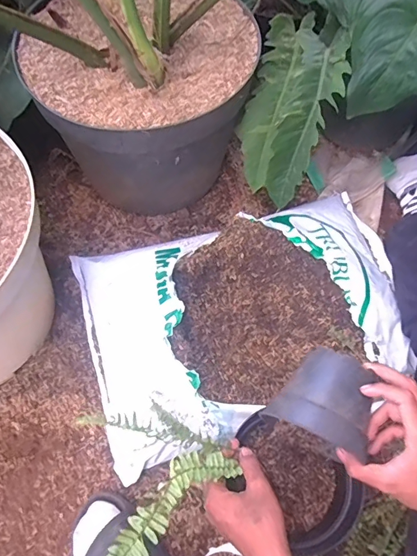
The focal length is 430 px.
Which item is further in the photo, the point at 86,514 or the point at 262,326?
the point at 262,326

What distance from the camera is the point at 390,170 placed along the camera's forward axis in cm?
83.0

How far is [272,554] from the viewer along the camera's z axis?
0.39 meters

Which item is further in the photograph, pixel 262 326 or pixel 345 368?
pixel 262 326

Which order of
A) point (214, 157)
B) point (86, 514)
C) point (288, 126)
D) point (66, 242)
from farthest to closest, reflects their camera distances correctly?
point (66, 242) → point (214, 157) → point (288, 126) → point (86, 514)

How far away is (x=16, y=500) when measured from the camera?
61.7 centimetres

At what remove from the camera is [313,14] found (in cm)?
71.3

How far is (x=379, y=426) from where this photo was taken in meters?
0.49

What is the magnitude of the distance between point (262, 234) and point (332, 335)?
0.659 ft

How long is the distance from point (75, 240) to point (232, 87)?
413mm

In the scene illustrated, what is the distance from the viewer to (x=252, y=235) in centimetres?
71.0

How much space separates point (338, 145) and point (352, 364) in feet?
2.00

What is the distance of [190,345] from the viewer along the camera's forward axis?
0.64 m

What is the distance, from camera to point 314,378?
1.558 feet

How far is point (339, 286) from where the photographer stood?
67.7 centimetres

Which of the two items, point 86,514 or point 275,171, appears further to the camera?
point 275,171

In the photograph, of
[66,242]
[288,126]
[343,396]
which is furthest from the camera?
[66,242]

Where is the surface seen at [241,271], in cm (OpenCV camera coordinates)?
(5.6, -1.1, 73.0)

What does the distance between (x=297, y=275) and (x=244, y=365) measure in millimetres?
173

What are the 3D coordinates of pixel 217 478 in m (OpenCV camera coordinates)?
(0.010, 0.217, 0.456)

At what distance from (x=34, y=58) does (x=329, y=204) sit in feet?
1.81

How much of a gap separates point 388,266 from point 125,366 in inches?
19.28

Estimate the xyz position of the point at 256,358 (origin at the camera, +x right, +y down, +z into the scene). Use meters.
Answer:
(0.080, 0.134, 0.705)
